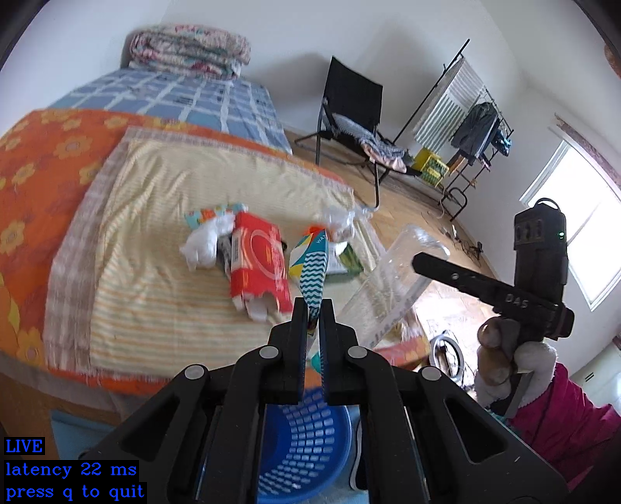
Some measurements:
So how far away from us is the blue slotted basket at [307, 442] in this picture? about 33 cm
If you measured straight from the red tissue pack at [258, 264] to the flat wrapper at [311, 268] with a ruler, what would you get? about 20 cm
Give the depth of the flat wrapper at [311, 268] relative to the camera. about 12 cm
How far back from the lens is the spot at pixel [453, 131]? about 179 cm
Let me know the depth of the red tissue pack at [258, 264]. about 31 cm
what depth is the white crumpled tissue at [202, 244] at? about 28 cm
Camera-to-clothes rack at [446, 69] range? about 134 cm
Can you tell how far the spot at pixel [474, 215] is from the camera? about 247 cm
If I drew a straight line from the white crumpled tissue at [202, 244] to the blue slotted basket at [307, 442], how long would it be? about 39 cm
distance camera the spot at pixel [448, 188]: about 253 cm
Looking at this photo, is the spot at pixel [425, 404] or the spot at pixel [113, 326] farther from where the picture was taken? the spot at pixel [113, 326]
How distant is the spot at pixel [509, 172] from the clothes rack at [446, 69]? about 152 cm
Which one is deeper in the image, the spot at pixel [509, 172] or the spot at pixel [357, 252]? the spot at pixel [509, 172]
